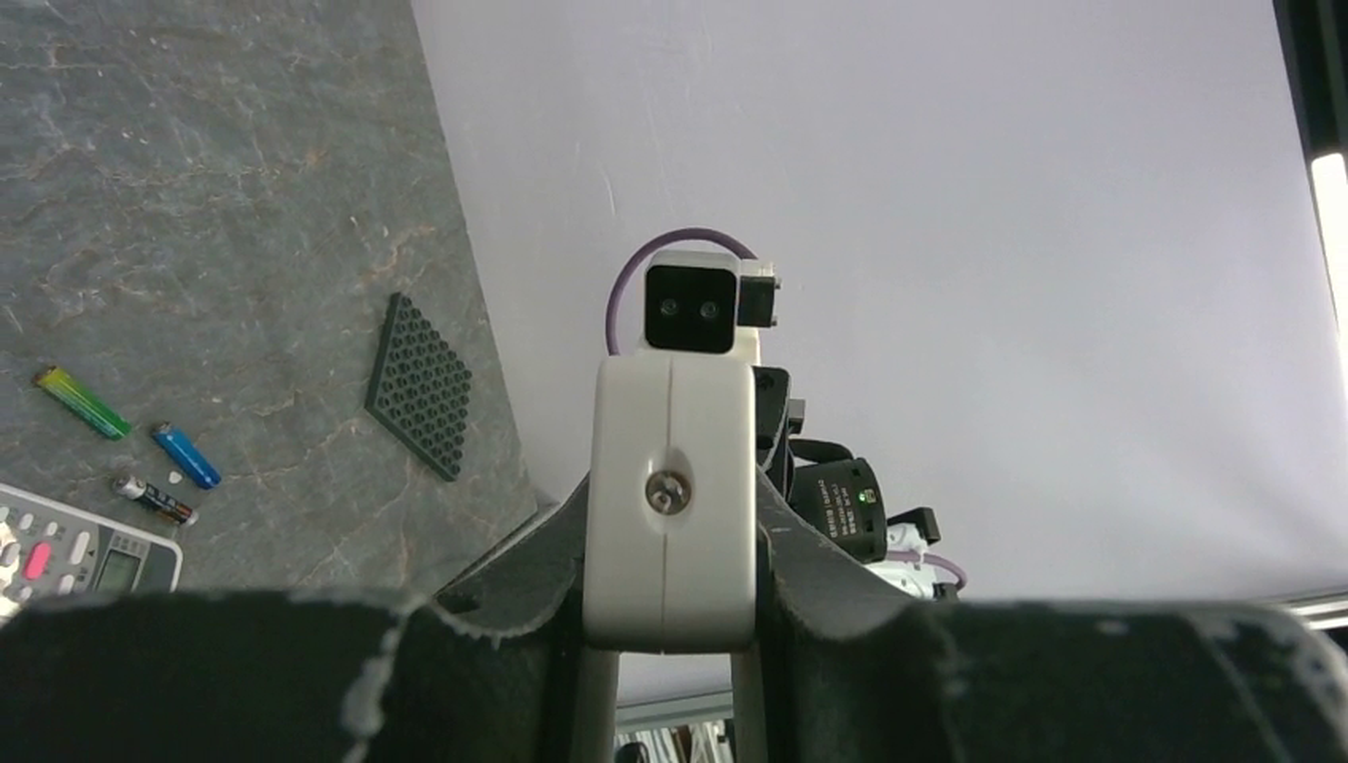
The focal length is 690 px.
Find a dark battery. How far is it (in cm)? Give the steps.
Pixel: (127, 485)
Edge pixels: (117, 479), (194, 520)
Span in pixels = √((194 − 117)² + (520 − 479)²) = 87 px
True span ≈ 4.1 cm
Depth = focal length × true span / span in pixels = 690 × 4.1 / 87 = 32.5 cm
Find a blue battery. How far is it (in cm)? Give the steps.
Pixel: (166, 433)
Edge pixels: (159, 425), (214, 485)
Span in pixels = √((214 − 159)² + (485 − 425)²) = 81 px
True span ≈ 4.2 cm
Depth = focal length × true span / span in pixels = 690 × 4.2 / 81 = 35.8 cm
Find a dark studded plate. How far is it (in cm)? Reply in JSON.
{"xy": [423, 377], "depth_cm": 61.6}
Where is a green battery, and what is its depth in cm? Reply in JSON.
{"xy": [53, 380], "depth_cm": 30.6}
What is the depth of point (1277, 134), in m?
0.753
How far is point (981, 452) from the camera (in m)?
0.824
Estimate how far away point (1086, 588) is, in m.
0.823
